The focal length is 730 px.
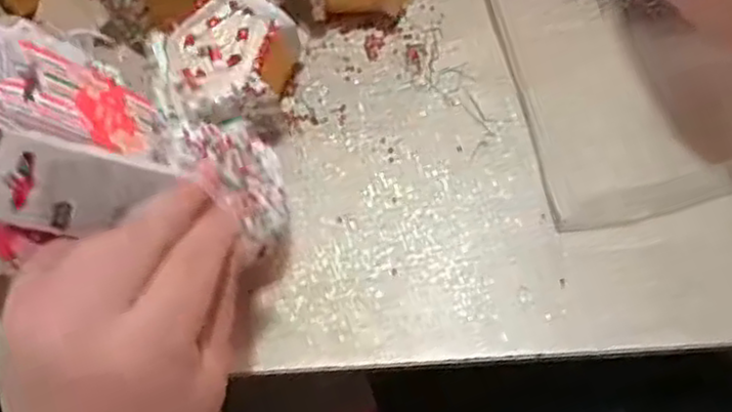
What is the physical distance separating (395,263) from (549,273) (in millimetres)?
78

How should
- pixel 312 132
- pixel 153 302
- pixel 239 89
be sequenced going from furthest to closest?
1. pixel 312 132
2. pixel 239 89
3. pixel 153 302

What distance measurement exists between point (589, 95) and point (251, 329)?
21.5 cm

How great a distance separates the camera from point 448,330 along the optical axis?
14.14 inches

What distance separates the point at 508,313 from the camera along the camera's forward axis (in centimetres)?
36.1

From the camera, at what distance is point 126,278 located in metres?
0.256

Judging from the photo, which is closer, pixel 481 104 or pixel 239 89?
pixel 239 89

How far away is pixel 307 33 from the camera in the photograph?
0.412 meters

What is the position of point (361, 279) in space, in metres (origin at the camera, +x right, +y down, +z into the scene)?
(-0.001, 0.036, 0.367)

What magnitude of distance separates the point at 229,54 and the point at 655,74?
22.7 cm

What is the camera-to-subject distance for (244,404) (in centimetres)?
54.5

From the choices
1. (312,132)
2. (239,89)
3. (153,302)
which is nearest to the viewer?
(153,302)

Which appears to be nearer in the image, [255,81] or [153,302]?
[153,302]

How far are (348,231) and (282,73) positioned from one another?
0.094 meters

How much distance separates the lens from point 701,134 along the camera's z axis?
379 mm

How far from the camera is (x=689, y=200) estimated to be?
37.2 cm

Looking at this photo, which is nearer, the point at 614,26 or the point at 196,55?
the point at 196,55

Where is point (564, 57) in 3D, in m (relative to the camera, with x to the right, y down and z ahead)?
(0.112, -0.083, 0.399)

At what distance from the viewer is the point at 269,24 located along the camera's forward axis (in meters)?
0.360

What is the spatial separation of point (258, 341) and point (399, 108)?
0.464ft

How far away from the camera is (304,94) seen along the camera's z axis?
1.311 feet

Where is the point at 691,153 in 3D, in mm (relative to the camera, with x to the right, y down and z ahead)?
(175, -28, 378)

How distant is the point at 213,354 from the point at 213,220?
0.161 feet
